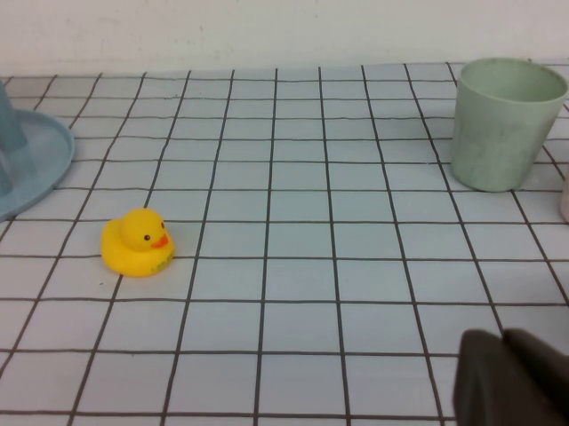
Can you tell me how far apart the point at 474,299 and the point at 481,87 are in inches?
6.80

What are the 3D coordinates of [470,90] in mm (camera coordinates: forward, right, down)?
(362, 129, -87)

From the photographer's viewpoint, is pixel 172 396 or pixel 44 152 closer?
pixel 172 396

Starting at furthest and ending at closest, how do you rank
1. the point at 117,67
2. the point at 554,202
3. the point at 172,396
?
1. the point at 117,67
2. the point at 554,202
3. the point at 172,396

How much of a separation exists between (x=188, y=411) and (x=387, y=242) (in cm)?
17.1

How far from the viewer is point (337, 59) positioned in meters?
0.55

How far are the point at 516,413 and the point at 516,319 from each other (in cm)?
25.5

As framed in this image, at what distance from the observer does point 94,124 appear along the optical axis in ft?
1.55

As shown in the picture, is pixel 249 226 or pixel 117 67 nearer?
pixel 249 226

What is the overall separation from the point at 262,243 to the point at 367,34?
0.942 ft

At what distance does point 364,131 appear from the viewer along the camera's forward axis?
1.535 feet

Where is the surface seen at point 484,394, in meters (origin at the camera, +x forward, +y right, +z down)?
(0.090, 0.034, 0.029)

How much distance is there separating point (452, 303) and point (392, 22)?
0.32 m

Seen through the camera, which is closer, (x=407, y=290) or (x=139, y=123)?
(x=407, y=290)

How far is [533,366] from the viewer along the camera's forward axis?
0.10 metres

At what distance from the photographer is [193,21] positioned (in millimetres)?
520

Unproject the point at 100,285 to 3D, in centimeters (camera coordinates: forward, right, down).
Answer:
(33.1, -10.9, 4.0)

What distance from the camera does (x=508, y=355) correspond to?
0.10m

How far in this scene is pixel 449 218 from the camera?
0.38 meters

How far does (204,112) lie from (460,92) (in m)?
0.23

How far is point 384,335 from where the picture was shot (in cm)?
30.4

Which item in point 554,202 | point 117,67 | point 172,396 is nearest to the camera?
point 172,396

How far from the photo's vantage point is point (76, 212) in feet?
1.26
